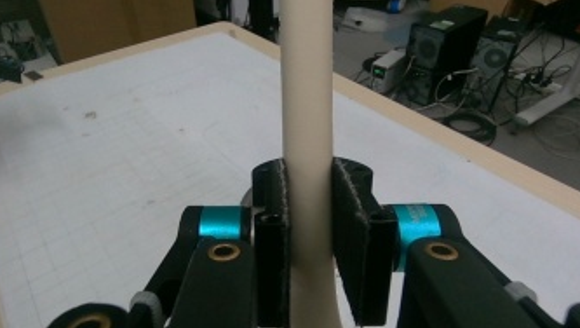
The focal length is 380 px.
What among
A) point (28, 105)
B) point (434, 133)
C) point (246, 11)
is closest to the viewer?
point (434, 133)

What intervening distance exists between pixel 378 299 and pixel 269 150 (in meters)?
0.423

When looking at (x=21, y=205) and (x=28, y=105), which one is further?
(x=28, y=105)

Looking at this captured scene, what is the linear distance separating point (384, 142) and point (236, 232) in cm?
45.5

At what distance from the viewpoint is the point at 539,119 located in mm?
1672

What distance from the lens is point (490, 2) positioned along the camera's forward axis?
2.240m

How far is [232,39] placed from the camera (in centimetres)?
79.4

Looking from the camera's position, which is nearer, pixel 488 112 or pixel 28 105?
pixel 28 105

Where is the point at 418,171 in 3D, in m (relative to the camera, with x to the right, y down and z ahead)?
(0.154, 0.010, 0.463)

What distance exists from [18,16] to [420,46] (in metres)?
2.241

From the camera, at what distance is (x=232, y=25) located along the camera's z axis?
2.996 ft

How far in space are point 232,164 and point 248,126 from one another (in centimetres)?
8.8

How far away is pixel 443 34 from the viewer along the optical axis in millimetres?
1617

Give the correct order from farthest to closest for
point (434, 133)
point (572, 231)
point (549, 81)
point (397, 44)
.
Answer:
point (397, 44) → point (549, 81) → point (434, 133) → point (572, 231)

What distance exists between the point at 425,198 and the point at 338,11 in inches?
106.96

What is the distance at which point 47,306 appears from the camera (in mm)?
318

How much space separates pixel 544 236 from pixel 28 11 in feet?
8.919

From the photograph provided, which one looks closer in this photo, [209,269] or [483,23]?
[209,269]

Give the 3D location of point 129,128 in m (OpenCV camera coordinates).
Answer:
(-0.232, -0.052, 0.537)

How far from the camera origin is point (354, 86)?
2.194 feet

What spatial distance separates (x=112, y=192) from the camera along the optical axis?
1.419 feet

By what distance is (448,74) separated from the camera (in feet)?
5.789

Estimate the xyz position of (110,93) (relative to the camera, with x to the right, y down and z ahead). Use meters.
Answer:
(-0.300, -0.118, 0.621)
